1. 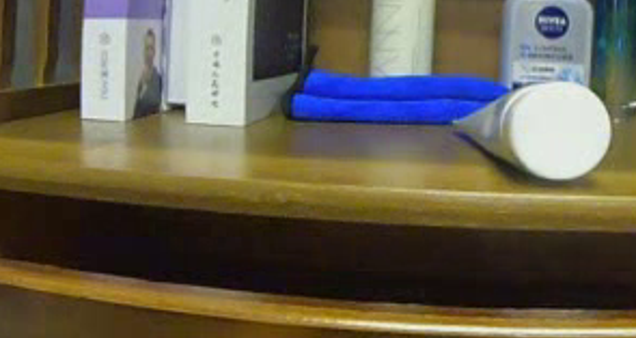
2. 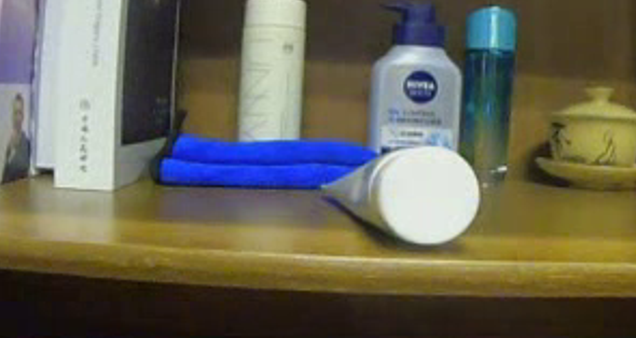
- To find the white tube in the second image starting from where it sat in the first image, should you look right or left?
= left
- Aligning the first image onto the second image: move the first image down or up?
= down
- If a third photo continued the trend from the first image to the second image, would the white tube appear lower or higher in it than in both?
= lower
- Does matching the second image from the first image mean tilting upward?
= yes
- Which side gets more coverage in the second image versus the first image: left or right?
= right
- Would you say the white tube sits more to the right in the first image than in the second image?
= yes
